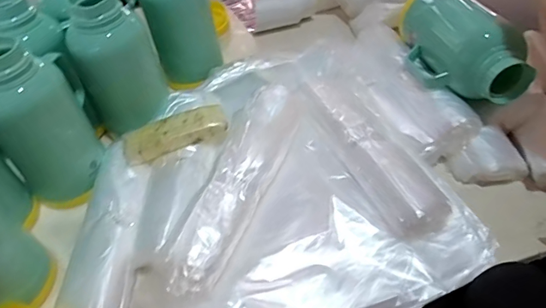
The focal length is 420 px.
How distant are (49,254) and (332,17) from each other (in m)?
0.806

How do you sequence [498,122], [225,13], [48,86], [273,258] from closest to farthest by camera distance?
[273,258], [48,86], [498,122], [225,13]

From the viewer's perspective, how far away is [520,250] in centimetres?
57.6

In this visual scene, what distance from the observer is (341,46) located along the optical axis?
33.70 inches

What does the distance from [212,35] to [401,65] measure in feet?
1.264

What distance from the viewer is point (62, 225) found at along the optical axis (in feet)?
2.231

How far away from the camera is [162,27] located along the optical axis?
2.748 feet

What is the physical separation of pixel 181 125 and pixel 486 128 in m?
0.491

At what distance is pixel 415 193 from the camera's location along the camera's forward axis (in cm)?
56.1

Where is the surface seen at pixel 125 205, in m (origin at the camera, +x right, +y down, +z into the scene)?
(-0.222, 0.077, 0.631)

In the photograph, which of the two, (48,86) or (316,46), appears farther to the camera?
(316,46)

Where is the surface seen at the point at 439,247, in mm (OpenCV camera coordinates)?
(223, 125, 564)

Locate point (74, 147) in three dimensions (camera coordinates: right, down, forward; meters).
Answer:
(-0.319, -0.010, 0.678)

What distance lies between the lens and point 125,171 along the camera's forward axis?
0.678 m

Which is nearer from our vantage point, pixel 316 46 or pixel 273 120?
pixel 273 120

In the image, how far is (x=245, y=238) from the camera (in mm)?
586

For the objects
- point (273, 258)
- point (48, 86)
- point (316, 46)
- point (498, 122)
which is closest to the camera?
point (273, 258)

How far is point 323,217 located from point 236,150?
15.8 cm

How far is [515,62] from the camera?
2.005ft

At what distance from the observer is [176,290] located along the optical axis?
0.532m

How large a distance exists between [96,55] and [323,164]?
0.412 meters

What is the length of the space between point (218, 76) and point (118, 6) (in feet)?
0.777

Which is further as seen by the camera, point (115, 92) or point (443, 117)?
point (115, 92)
